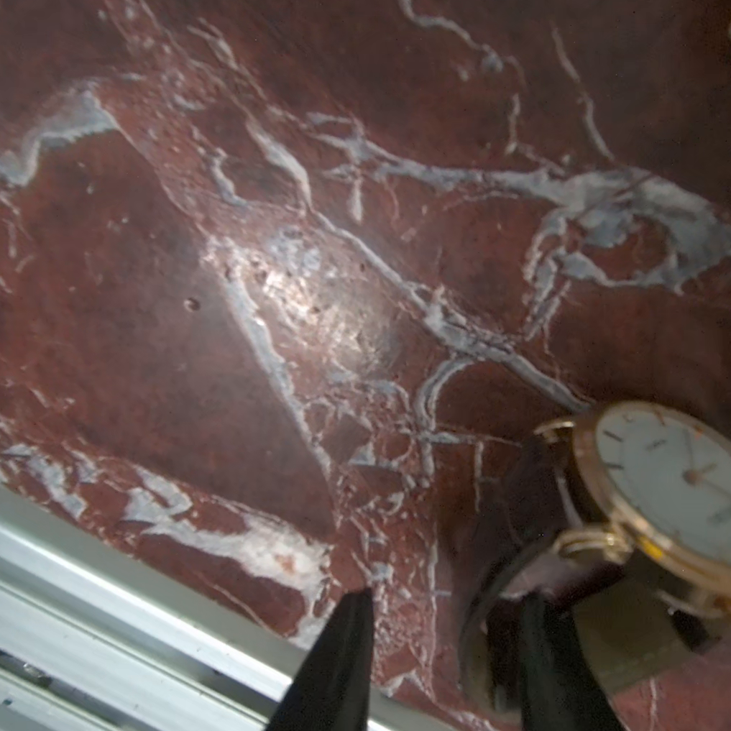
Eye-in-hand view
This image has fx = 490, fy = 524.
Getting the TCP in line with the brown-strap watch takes 3.0cm to the right and 3.1cm up.
